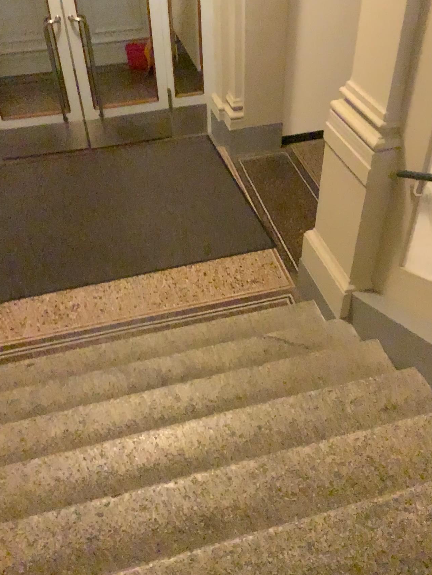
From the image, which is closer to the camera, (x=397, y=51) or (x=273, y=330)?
(x=397, y=51)

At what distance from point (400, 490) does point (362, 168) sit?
60.9 inches

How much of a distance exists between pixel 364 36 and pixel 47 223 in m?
2.96

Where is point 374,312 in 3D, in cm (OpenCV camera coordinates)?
(83, 13, 283)

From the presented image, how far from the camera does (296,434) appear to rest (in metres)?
2.30

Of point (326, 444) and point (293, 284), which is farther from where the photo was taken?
point (293, 284)

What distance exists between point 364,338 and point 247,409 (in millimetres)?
885

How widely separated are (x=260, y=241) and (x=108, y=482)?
8.17 ft

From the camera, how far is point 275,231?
4.32 metres

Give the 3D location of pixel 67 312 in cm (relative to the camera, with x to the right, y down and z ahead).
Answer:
(-103, 17, 374)

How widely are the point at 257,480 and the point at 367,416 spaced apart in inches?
23.9

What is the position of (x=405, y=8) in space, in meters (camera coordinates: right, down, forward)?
(0.77, -1.14, 2.15)

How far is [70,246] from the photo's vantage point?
4.26 m

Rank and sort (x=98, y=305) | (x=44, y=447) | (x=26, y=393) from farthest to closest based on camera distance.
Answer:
1. (x=98, y=305)
2. (x=26, y=393)
3. (x=44, y=447)

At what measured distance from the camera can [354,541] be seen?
5.60 feet

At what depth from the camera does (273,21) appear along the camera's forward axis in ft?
15.1

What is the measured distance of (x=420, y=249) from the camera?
2.59 meters

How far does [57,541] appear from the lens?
1.89m

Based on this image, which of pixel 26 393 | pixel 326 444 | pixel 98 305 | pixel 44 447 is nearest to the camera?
pixel 326 444

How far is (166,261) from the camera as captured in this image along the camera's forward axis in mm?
4100

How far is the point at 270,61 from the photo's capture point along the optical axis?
4843 mm

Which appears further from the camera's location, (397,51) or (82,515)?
(397,51)

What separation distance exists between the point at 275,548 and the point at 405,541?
0.40 m
